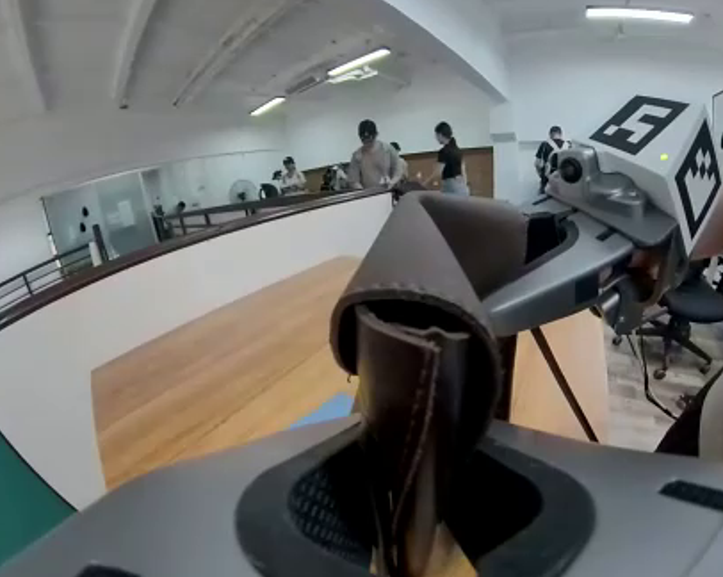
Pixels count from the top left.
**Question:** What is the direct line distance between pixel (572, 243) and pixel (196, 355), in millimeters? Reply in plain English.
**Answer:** The 3D distance between pixel (572, 243) and pixel (196, 355) comes to 738 millimeters.

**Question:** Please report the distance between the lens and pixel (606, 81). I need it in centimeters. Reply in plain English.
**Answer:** Seen from the camera, pixel (606, 81) lies at a depth of 222.2 centimeters.

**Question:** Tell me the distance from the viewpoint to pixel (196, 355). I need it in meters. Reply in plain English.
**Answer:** Relative to the camera, pixel (196, 355) sits at a depth of 0.612 meters.

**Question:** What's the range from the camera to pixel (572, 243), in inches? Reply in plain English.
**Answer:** Pixel (572, 243) has a depth from the camera of 4.5 inches.

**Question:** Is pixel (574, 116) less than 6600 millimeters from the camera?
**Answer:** yes

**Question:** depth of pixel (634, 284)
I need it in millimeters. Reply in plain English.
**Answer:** The estimated depth of pixel (634, 284) from the camera is 117 millimeters.

